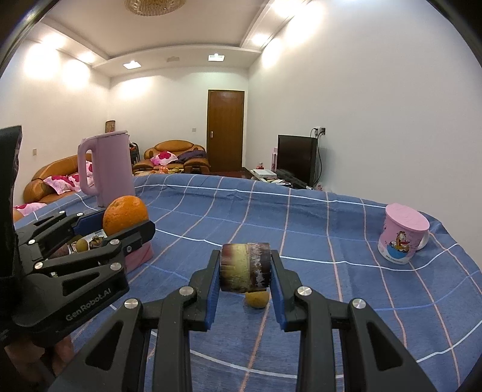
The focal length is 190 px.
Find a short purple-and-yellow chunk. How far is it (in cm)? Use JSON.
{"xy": [244, 267], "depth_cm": 10.2}
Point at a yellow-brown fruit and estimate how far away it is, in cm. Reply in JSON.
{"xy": [257, 298], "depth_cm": 18.1}
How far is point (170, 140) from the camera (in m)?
3.87
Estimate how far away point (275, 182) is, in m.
1.95
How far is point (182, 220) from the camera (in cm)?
38.1
